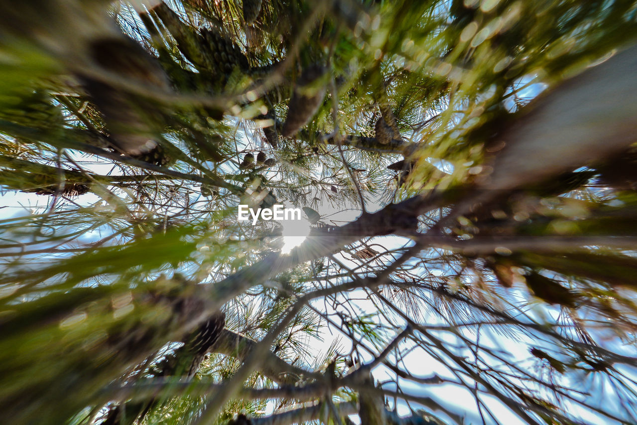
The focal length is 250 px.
A string stretched from the point at (554, 54) to the pine cone at pixel (123, 103) would measure 27.6 centimetres.
From the viewpoint of this photo, the pine cone at pixel (123, 103) is 17.7 centimetres away.
In the comparison between the point at (554, 54) and the point at (189, 347), the closer to the camera is the point at (554, 54).
The point at (87, 337) sits 13.4 centimetres from the camera.
